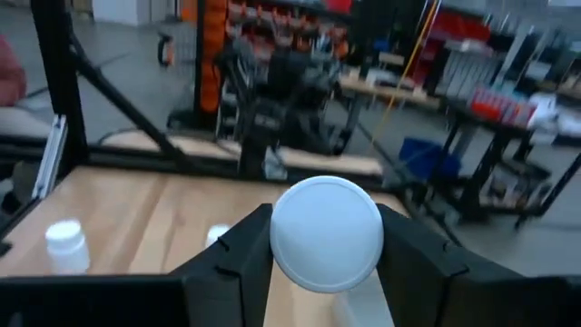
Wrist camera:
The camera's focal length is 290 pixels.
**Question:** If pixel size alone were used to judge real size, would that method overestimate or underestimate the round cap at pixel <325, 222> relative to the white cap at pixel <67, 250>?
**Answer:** overestimate

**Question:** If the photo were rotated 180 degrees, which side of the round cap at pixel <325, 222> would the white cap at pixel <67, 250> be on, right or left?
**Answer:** right

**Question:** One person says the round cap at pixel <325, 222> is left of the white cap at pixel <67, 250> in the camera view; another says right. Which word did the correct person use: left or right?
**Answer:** right

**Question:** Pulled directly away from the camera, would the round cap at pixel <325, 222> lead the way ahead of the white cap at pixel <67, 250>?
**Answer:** no

